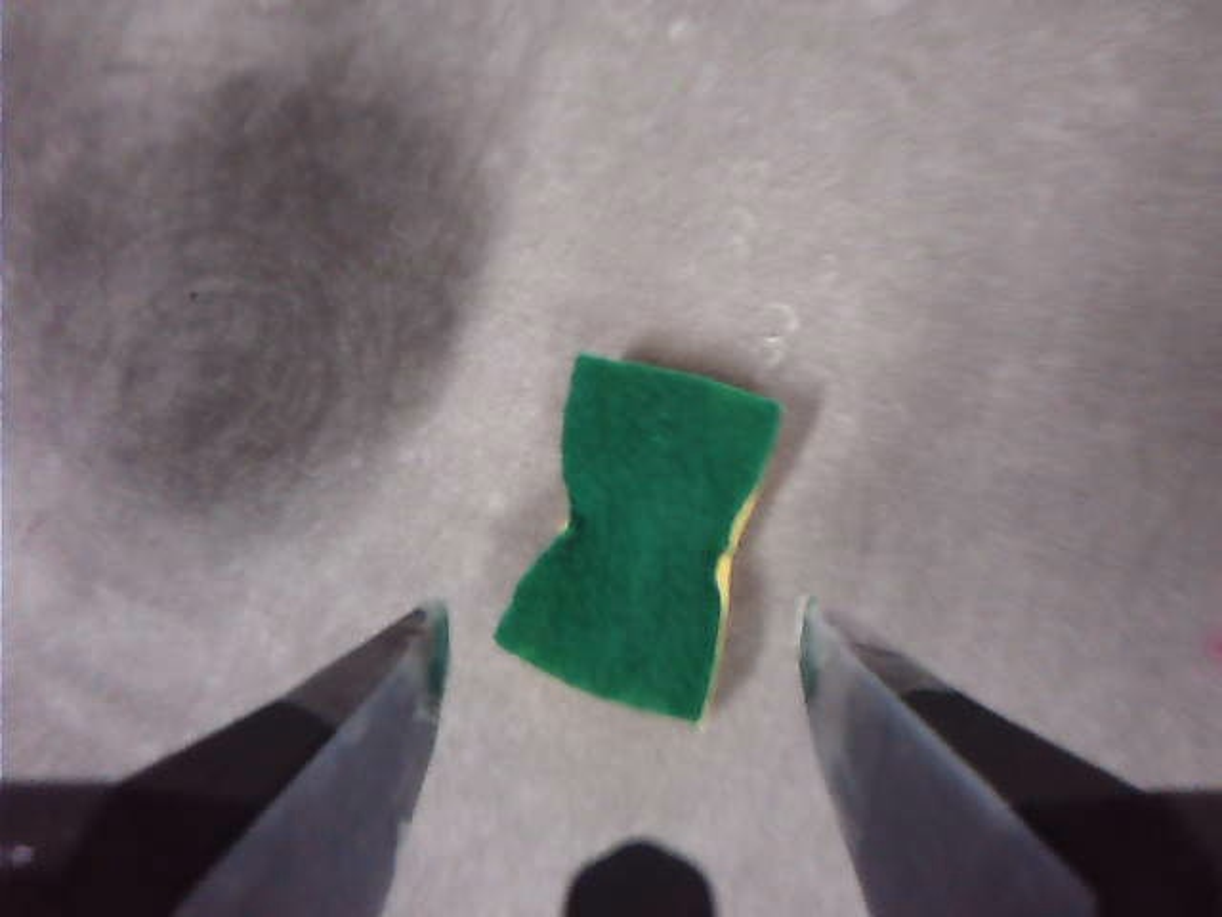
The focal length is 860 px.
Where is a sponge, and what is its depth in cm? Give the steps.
Location: (648, 537)
Endpoints: (594, 694), (688, 373)
Apparent size = √((688 − 594)² + (694 − 373)²) = 334 px
Actual size ≈ 10.0 cm
Distance from the camera = focal length × actual size / apparent size = 860 × 10.0 / 334 = 25.7 cm
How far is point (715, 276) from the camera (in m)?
0.306
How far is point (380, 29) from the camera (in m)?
0.356
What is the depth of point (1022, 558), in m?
0.268
